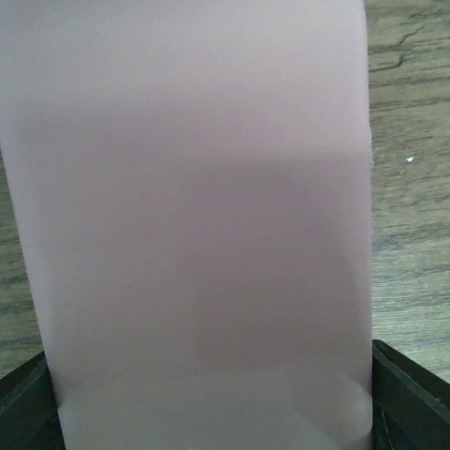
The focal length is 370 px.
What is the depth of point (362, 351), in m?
0.076
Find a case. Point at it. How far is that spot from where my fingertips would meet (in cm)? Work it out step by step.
Where the fingertips would meet: pixel (219, 362), depth ~ 9.5 cm
Case: pixel (187, 216), depth ~ 7.0 cm
Forward = object depth - fingertip depth = 7.0 - 9.5 = -2.5 cm
Right of the fingertips ~ -0.6 cm
Down from the fingertips ~ -3.7 cm
Total distance = sqrt(forward**2 + right**2 + down**2) = sqrt((-2.5)**2 + (-0.6)**2 + (-3.7)**2) = 4.5 cm
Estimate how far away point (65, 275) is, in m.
0.071
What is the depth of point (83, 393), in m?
0.076
